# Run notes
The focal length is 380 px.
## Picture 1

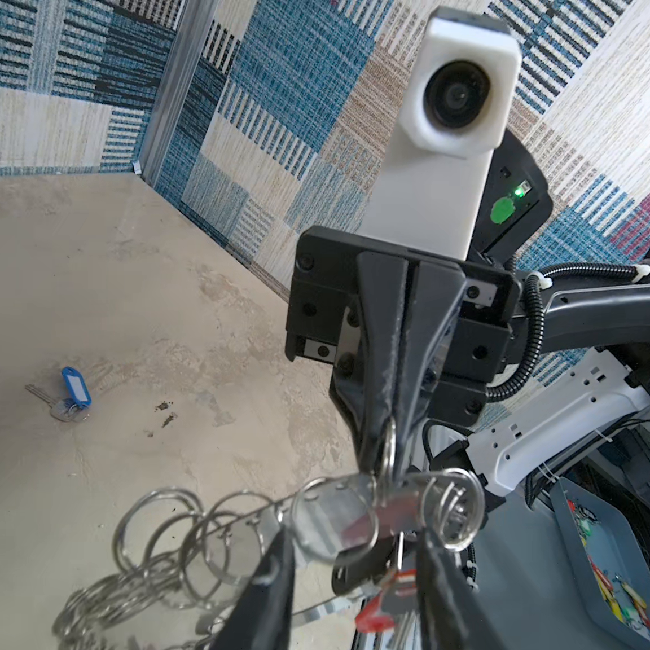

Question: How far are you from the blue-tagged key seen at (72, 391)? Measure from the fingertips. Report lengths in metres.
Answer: 0.410

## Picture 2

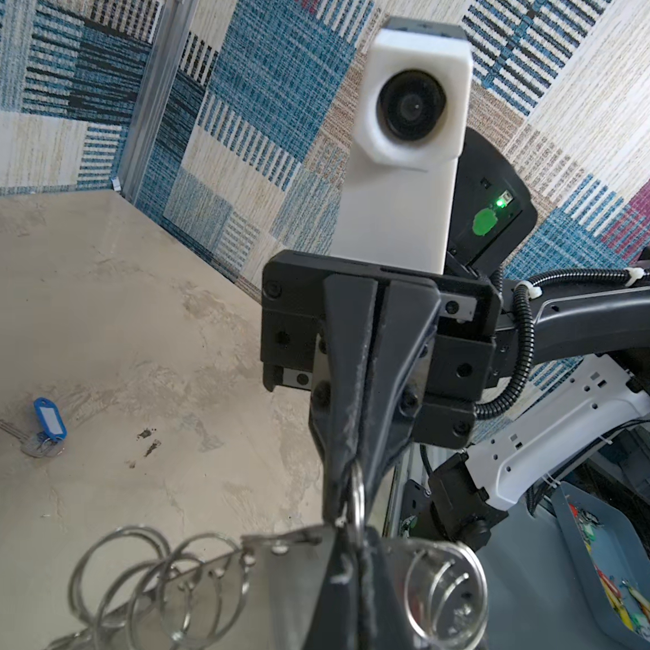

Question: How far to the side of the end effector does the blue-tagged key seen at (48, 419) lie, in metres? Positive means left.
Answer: +0.293

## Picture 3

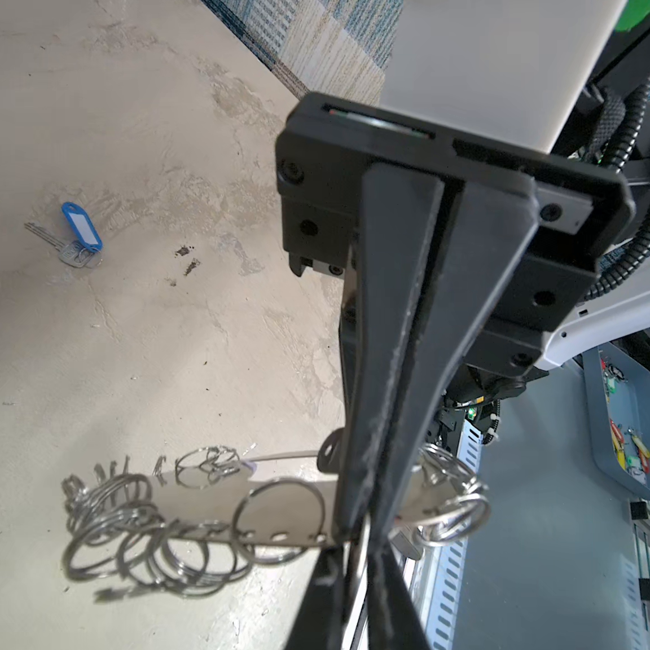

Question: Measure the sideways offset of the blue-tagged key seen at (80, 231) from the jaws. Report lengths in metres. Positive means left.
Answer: +0.241

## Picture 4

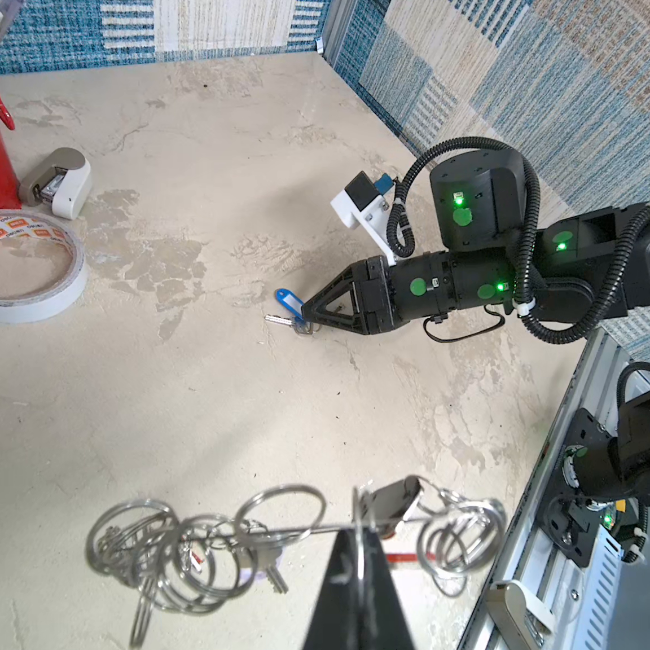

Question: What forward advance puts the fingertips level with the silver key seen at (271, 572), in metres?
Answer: 0.126

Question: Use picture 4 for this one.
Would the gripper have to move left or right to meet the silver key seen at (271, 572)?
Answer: left

